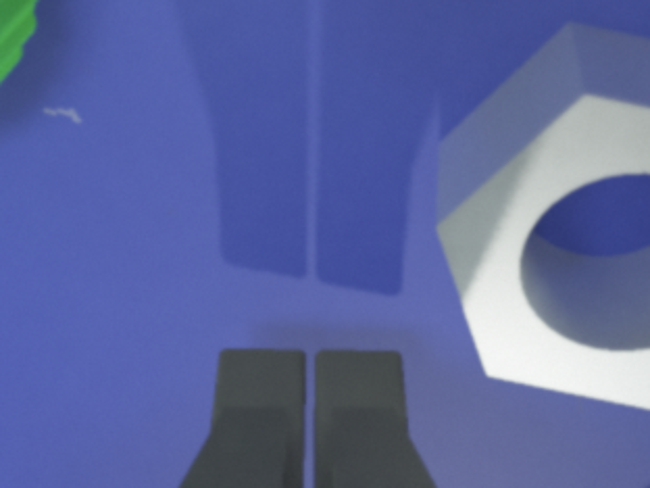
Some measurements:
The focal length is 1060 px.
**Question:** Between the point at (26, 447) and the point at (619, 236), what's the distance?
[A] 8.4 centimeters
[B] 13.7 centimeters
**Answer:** [A] 8.4 centimeters

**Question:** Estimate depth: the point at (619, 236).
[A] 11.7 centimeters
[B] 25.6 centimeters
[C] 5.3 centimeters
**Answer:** [A] 11.7 centimeters

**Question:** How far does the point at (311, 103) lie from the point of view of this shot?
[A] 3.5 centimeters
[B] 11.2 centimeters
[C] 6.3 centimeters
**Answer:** [B] 11.2 centimeters

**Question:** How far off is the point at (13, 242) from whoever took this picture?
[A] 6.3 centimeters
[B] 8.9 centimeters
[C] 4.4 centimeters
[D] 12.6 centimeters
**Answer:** [D] 12.6 centimeters

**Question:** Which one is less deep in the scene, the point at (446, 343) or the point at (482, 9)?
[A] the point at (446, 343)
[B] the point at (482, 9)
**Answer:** [B] the point at (482, 9)

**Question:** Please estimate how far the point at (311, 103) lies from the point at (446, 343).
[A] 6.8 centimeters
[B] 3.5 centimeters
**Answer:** [B] 3.5 centimeters

